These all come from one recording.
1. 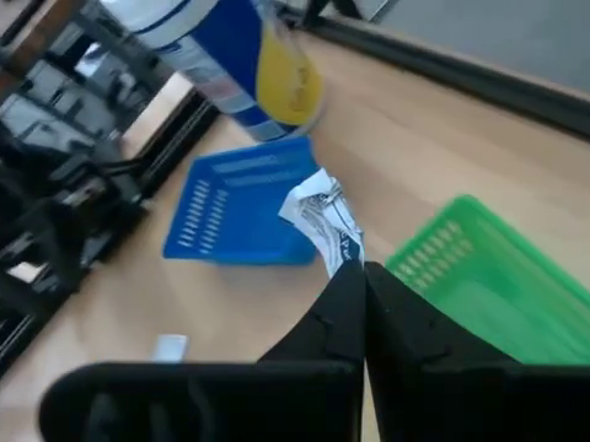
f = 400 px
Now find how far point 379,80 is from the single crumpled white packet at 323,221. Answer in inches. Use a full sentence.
The single crumpled white packet at 323,221 and point 379,80 sit about 12.7 inches from each other.
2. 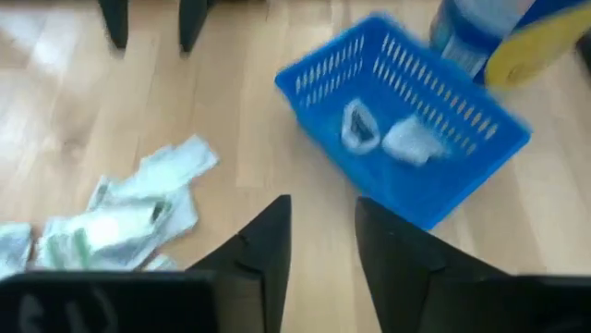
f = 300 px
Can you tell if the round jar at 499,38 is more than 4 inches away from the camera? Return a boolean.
True
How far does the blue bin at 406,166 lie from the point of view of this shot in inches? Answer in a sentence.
The distance between the camera and the blue bin at 406,166 comes out to 10.1 inches.
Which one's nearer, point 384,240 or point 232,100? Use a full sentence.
For point 384,240 versus point 232,100, closer to the camera is point 384,240.
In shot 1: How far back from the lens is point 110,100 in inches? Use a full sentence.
Relative to the camera, point 110,100 sits at a depth of 109.6 inches.
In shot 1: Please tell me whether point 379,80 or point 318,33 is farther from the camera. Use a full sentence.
Of point 379,80 and point 318,33, the one with the larger depth is point 318,33.
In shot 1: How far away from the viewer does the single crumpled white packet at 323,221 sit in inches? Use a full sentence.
Seen from the camera, the single crumpled white packet at 323,221 lies at a depth of 5.4 inches.
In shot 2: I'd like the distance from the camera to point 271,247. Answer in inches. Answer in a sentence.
The distance between the camera and point 271,247 comes out to 2.8 inches.
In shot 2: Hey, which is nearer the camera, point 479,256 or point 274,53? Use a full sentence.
For point 479,256 versus point 274,53, closer to the camera is point 479,256.
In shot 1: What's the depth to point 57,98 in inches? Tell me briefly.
The depth of point 57,98 is 118.8 inches.
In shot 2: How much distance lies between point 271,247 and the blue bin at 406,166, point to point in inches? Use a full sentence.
In the real scene, point 271,247 and the blue bin at 406,166 are separated by 8.4 inches, point to point.
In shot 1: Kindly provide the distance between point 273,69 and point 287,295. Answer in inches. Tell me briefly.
The distance of point 273,69 from point 287,295 is about 8.4 inches.
